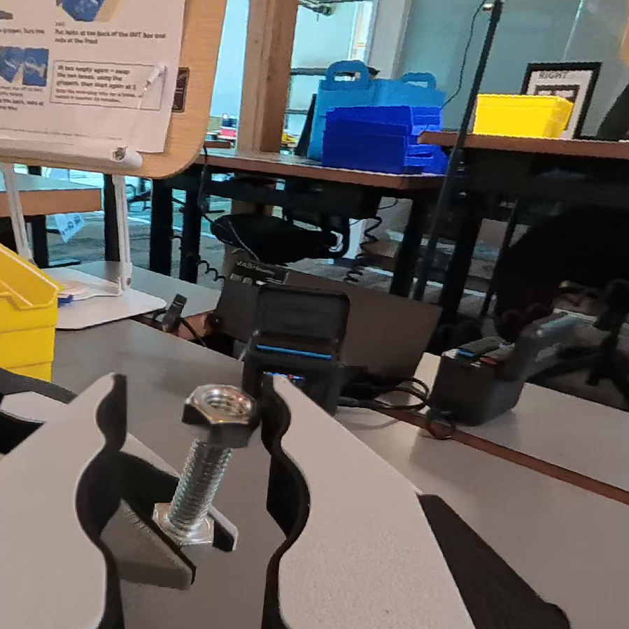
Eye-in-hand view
**depth check: the spot at pixel (329, 394) beyond the bolt seen at (203, 474)?**
Yes.

**From the spot at pixel (395, 71), how far is the bolt seen at (203, 474)?**
Approximately 4.141m.

**How much more distant than the spot at pixel (14, 279) is the spot at pixel (353, 47)?**
Approximately 4.226m.

**Check if the spot at pixel (516, 129) is closer to camera than the spot at pixel (395, 71).**
Yes.

**Can you tell how far the spot at pixel (261, 231) is from the camera?**
Approximately 2.590m.

